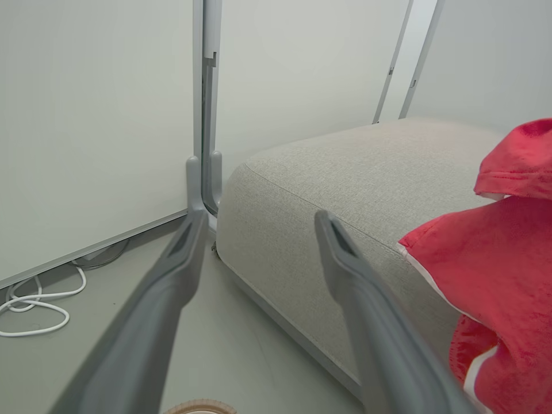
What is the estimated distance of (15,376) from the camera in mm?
464

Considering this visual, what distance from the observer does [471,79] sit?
121.1cm

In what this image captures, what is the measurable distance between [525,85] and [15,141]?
63.69 inches

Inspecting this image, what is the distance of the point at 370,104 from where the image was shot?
4.608ft

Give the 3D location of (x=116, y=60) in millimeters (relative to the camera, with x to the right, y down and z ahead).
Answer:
(-310, -286, 521)

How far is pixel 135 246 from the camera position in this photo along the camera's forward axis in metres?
0.78

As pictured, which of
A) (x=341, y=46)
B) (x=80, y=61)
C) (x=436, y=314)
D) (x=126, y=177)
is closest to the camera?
(x=436, y=314)

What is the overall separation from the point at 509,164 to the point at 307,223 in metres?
0.26

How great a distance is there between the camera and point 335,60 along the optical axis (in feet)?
3.39

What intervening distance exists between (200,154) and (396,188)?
1.771 feet

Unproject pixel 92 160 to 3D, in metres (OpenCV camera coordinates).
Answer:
(-0.383, -0.097, 0.570)

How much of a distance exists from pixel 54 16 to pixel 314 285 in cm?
60.1

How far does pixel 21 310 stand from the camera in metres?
0.56

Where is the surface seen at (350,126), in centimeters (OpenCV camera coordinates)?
(36.2, -39.4, 135.7)

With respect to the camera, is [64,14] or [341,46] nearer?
[64,14]

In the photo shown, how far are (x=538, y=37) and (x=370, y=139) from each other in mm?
981

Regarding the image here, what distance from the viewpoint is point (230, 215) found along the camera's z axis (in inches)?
21.55

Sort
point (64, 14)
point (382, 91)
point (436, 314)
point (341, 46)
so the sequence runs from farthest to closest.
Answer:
point (382, 91) > point (341, 46) > point (64, 14) > point (436, 314)

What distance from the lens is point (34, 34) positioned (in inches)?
16.32

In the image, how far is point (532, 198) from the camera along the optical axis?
0.676 ft

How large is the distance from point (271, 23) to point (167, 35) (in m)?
0.31

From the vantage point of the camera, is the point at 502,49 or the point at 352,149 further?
the point at 502,49

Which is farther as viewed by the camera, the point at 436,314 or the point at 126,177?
the point at 126,177
